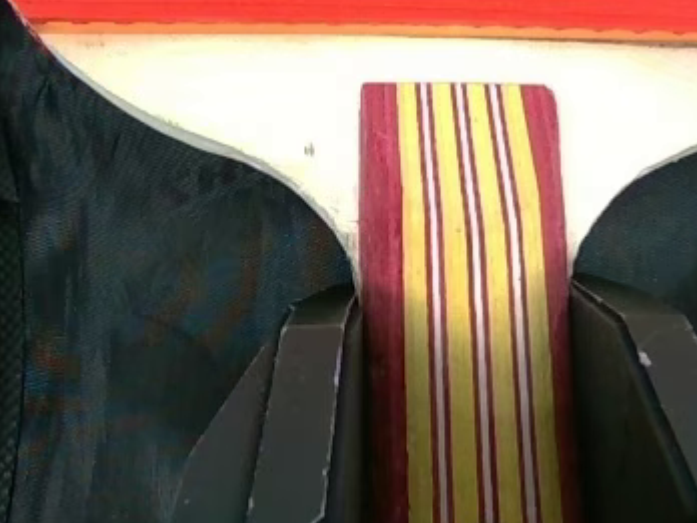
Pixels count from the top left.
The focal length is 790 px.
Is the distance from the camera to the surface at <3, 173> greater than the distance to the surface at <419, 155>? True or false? true
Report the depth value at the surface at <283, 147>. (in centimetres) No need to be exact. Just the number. 10
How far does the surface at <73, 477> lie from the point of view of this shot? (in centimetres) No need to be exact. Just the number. 11
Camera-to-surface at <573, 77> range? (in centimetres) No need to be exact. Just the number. 10
